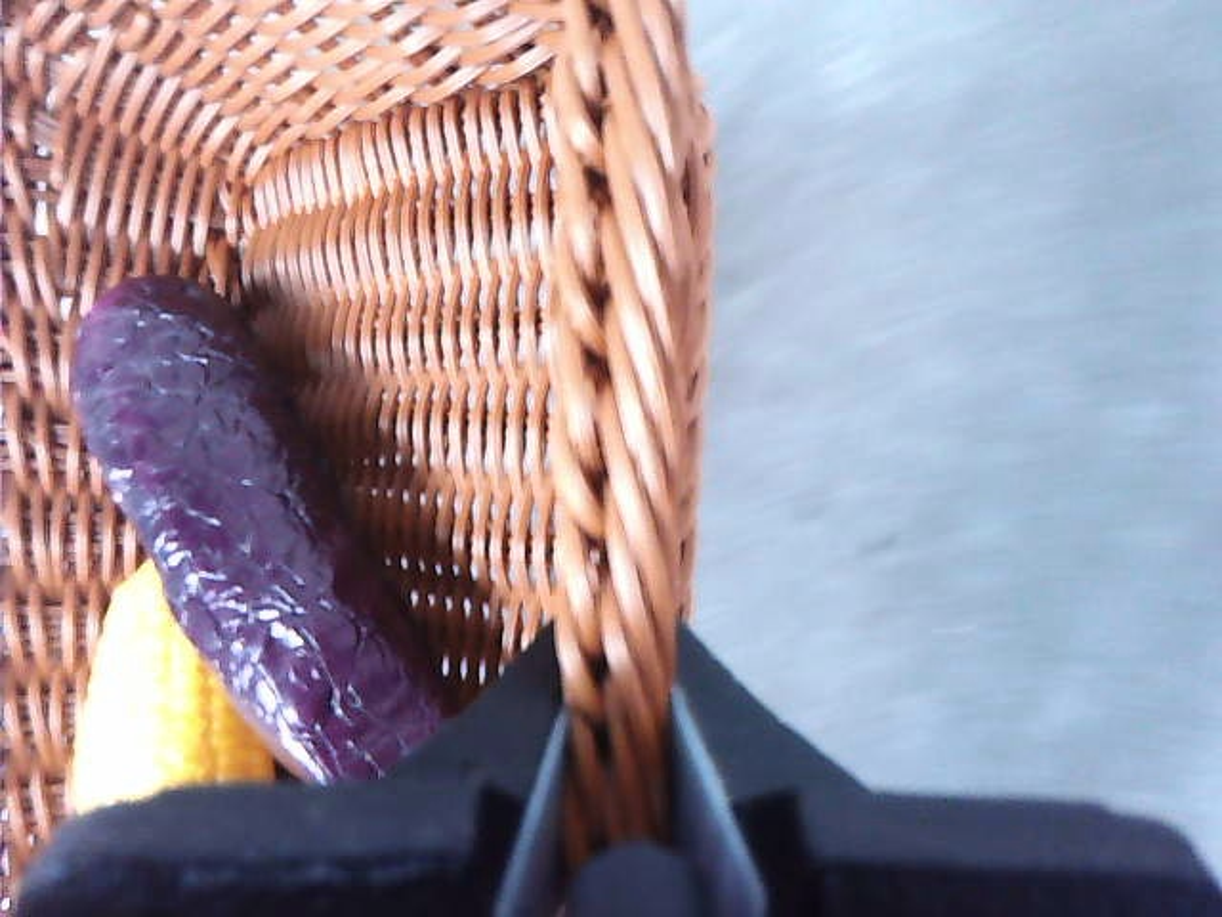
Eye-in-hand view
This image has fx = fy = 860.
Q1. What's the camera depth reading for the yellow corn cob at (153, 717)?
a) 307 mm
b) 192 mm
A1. b

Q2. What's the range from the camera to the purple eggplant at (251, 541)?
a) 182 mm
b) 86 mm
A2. a

